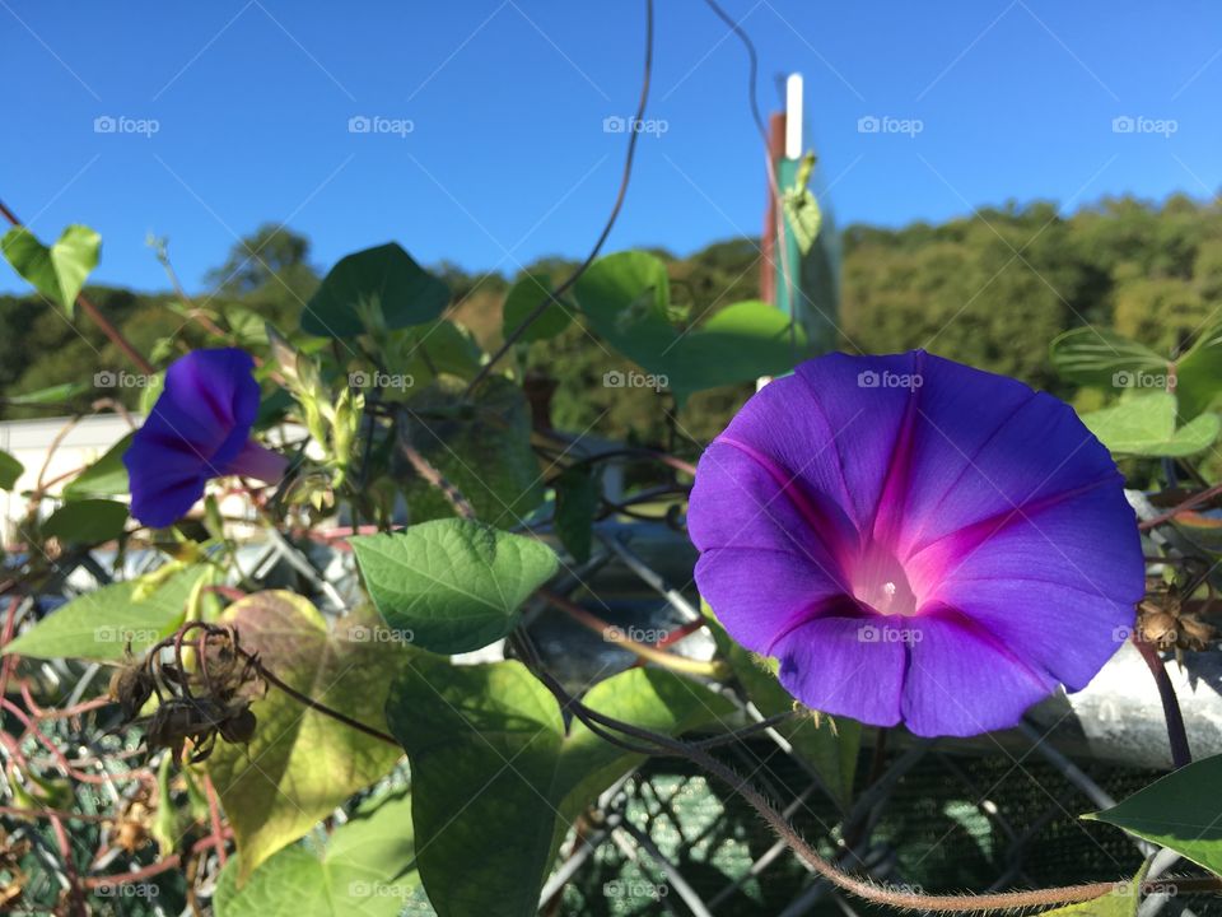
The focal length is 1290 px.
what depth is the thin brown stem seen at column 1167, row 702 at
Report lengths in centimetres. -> That's 24.2 cm.
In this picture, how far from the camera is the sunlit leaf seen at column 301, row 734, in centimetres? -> Depth: 28.9 cm.
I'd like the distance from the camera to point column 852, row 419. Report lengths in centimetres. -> About 22.6 cm.
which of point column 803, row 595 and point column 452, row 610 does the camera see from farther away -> The more distant is point column 452, row 610.
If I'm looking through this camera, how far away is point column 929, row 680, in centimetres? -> Looks like 20.1 cm.
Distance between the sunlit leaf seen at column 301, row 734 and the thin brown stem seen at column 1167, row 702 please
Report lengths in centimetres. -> Somewhere around 18.1 cm.
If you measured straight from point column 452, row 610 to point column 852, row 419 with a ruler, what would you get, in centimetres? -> Estimated: 8.4 cm.
